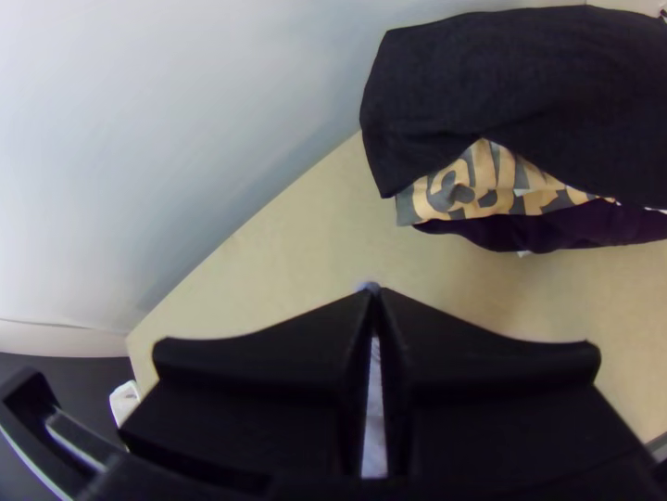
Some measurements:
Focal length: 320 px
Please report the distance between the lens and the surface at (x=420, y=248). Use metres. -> Approximately 0.365 metres.
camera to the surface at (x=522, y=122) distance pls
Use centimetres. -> The depth is 18.1 centimetres.
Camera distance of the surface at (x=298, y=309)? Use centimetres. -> Looks like 45.0 centimetres.
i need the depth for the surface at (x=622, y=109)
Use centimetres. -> Roughly 13.4 centimetres.
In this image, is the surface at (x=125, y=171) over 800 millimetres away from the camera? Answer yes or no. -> No.
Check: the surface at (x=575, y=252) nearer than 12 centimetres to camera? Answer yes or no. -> No.
